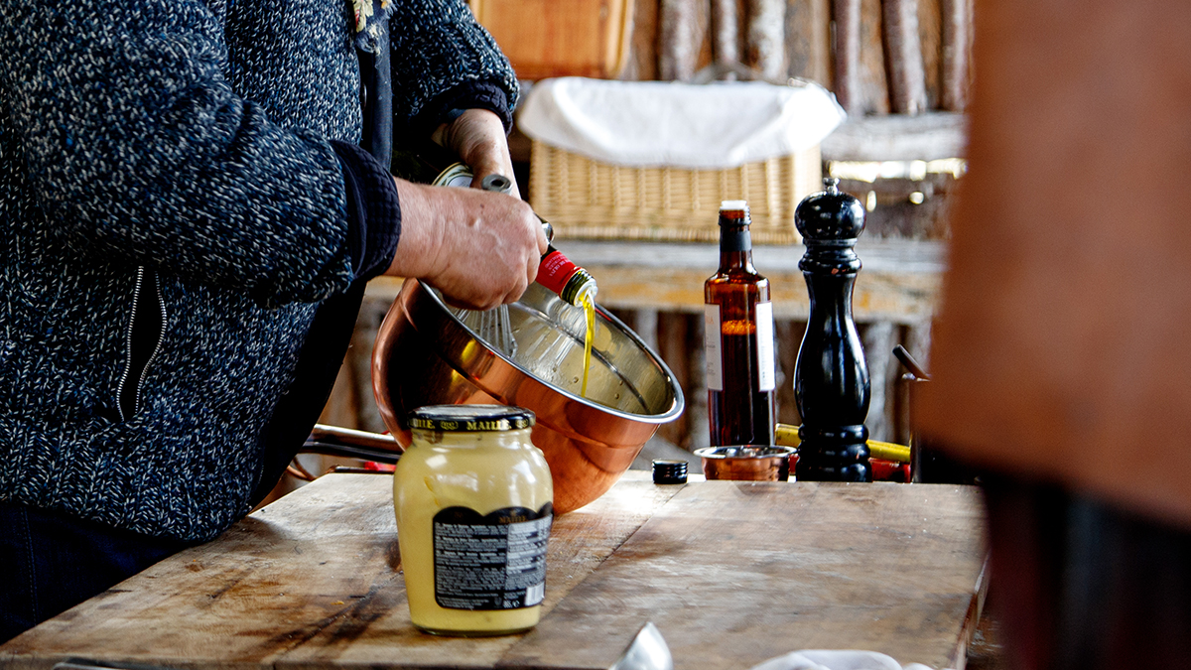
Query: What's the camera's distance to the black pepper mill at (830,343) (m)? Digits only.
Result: 1.55
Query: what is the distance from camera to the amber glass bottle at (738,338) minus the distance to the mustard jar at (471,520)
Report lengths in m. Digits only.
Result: 0.56
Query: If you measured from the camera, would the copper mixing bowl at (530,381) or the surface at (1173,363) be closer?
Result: surface at (1173,363)
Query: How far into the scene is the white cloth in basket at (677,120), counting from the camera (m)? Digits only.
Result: 2.56
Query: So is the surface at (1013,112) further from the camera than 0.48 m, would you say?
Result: Yep.
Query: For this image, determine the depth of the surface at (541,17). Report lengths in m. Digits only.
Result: 2.71
